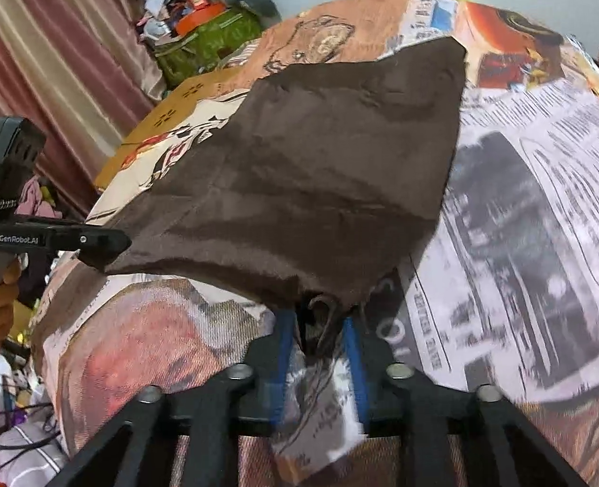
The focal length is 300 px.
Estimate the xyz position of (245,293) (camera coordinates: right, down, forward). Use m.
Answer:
(-0.031, 0.028, 0.166)

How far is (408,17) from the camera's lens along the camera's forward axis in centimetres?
44.8

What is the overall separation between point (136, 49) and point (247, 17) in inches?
29.29

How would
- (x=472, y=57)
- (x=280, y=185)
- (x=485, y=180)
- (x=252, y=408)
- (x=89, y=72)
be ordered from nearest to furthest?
(x=252, y=408)
(x=485, y=180)
(x=280, y=185)
(x=472, y=57)
(x=89, y=72)

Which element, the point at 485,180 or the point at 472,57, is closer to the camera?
the point at 485,180

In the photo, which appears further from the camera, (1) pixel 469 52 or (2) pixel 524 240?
(1) pixel 469 52

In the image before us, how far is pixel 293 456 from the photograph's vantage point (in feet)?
0.345

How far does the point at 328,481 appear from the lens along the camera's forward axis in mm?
96

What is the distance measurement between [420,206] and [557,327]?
11.2 centimetres

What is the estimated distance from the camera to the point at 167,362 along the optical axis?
0.455 ft

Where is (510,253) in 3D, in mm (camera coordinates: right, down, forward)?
(122, 6, 140)

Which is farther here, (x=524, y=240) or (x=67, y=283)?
(x=67, y=283)

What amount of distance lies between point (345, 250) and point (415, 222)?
0.051 m

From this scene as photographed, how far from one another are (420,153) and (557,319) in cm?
14.2

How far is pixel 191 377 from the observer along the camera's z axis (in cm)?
13.2

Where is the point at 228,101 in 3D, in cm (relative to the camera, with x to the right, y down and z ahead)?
(-15.1, -29.4, 55.3)

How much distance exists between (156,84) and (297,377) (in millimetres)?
1983

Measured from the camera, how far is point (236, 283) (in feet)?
0.546

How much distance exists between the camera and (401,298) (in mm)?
155

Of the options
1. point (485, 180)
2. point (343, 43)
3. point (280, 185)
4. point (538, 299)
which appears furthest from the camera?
point (343, 43)

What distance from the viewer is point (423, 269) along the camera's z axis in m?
0.161

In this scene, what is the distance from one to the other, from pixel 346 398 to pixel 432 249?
0.330 feet

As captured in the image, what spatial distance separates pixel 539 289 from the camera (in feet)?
0.399
